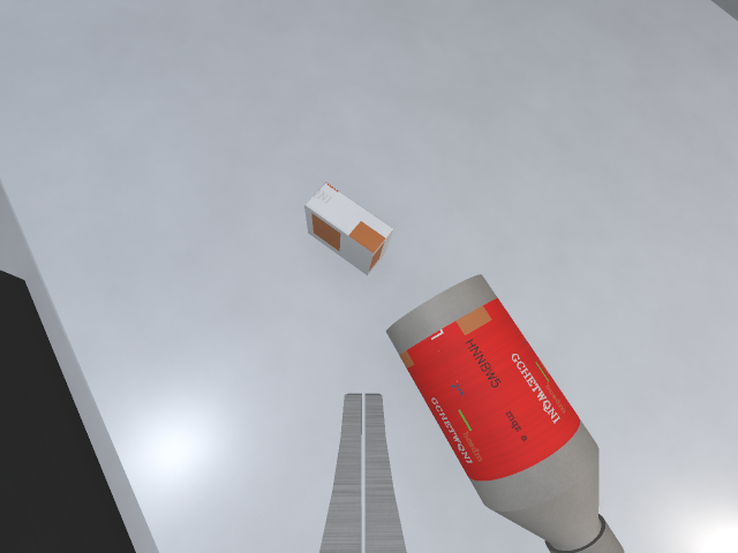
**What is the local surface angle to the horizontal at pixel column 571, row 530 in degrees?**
Approximately 41 degrees.

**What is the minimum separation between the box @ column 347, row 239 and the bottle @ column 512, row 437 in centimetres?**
Approximately 4.1 cm.

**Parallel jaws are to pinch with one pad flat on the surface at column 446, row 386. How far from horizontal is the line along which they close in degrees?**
Approximately 39 degrees.

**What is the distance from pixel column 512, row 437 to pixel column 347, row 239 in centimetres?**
Approximately 13.1 cm.

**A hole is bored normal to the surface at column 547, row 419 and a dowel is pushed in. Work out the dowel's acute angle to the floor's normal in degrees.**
Approximately 9 degrees.

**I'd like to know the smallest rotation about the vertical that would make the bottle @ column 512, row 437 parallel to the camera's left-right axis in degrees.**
Approximately 61 degrees.

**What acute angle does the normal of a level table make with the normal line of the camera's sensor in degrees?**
Approximately 21 degrees.

